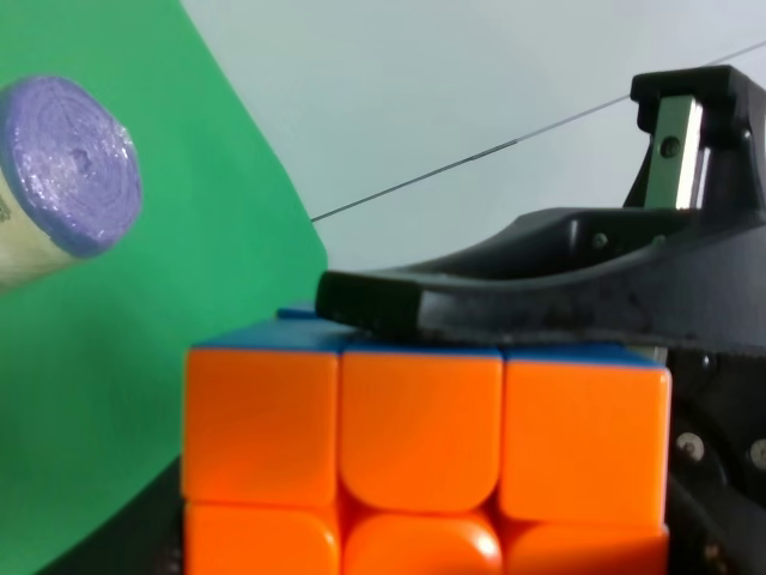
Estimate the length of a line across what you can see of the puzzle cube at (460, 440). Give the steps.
Physical span ≈ 5.2 cm
Edge pixels: (184, 440), (666, 440)
Apparent span = 666 − 184 = 482 px
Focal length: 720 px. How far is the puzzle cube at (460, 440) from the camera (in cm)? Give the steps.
Distance from the camera = focal length × physical span ÷ apparent span = 720 × 5.2 ÷ 482 = 7.8 cm
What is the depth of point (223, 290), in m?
0.543
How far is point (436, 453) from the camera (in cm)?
7.7
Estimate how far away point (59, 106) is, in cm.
25.0
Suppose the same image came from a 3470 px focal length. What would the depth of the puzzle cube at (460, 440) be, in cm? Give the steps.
Distance from the camera = focal length × physical span ÷ apparent span = 3470 × 5.2 ÷ 482 = 37.4 cm
